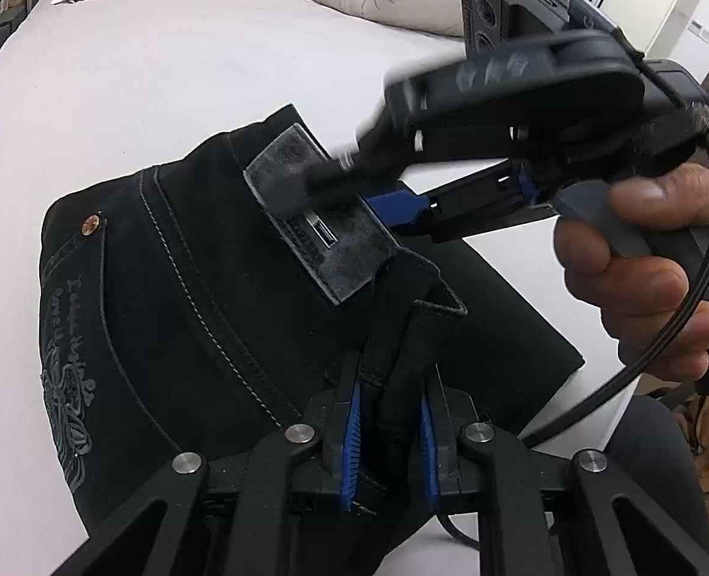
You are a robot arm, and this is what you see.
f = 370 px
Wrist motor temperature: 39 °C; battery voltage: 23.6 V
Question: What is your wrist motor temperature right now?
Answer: 39 °C

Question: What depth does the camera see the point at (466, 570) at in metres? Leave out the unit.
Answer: 0.167

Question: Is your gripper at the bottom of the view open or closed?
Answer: Partly open, with fabric between the jaws

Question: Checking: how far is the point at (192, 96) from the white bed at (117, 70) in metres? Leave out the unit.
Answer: 0.231

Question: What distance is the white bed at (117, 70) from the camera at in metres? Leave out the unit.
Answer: 0.499

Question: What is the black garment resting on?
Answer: The black garment is resting on a white surface.

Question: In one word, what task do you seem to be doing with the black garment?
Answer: Folding

